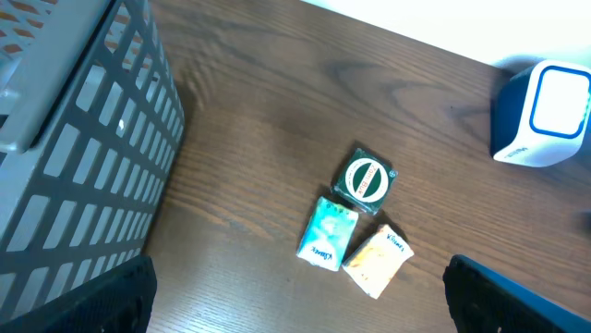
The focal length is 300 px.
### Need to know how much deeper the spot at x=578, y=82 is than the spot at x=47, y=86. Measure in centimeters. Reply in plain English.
The spot at x=578, y=82 is 25.8 cm farther back.

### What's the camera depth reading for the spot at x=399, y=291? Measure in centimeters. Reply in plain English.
Somewhere near 37.7 cm.

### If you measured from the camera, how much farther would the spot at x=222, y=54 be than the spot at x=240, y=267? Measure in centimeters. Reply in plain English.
The spot at x=222, y=54 is 6.3 cm farther back.

